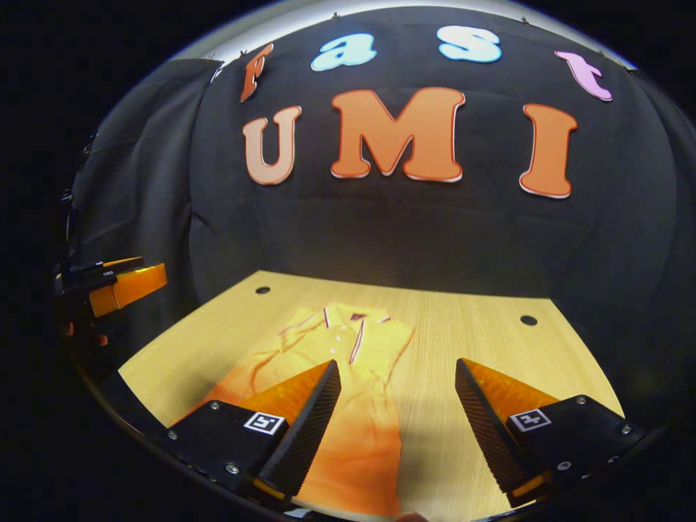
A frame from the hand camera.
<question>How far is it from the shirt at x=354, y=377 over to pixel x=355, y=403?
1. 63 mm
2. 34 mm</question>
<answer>1.</answer>
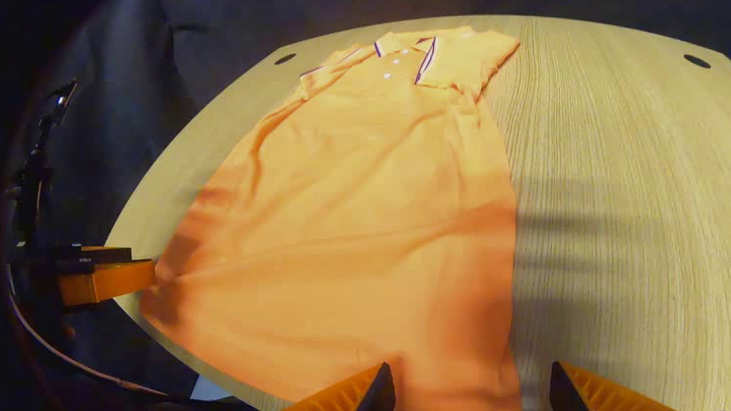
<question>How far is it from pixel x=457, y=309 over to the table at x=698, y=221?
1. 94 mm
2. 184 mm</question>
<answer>2.</answer>
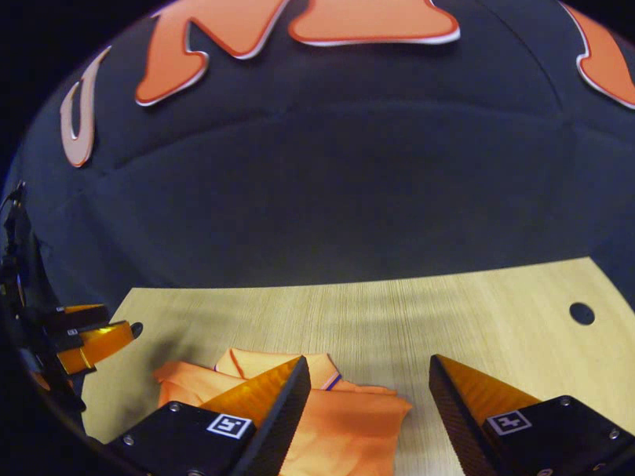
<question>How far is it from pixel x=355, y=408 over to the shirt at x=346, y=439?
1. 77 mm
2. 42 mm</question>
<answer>2.</answer>
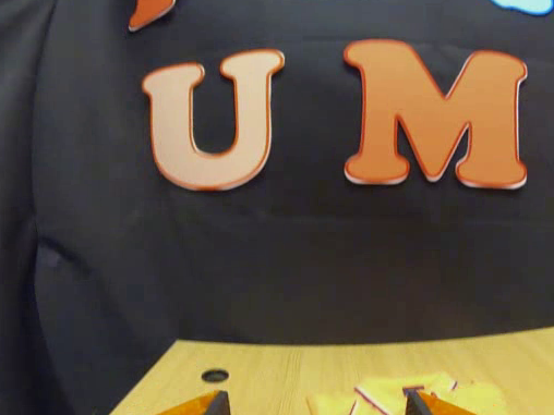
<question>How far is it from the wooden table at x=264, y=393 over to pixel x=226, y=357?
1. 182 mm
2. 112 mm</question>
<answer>1.</answer>
